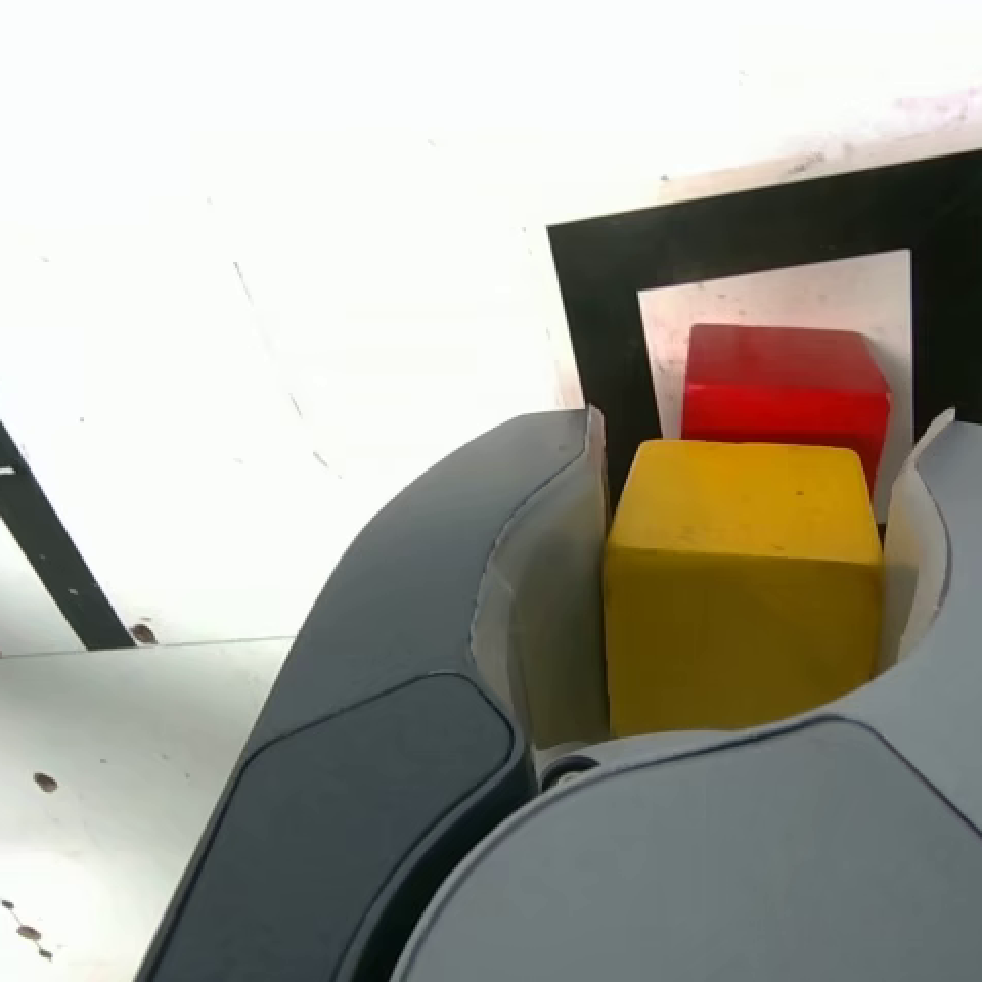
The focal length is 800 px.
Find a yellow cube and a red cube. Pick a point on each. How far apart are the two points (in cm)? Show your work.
Yellow cube: at (741, 584), depth ≈ 11.3 cm
Red cube: at (788, 385), depth ≈ 15.6 cm
Gap in the image plane ≈ 3.8 cm
Depth gap = 15.6 - 11.3 = 4.3 cm
Total distance = √(gap in the image plane² + depth gap²) = √(3.8² + 4.3²) = 5.7 cm
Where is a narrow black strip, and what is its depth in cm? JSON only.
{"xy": [27, 512], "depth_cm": 24.3}
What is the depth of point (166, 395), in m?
0.217
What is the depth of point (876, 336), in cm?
18.5
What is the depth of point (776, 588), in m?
0.112
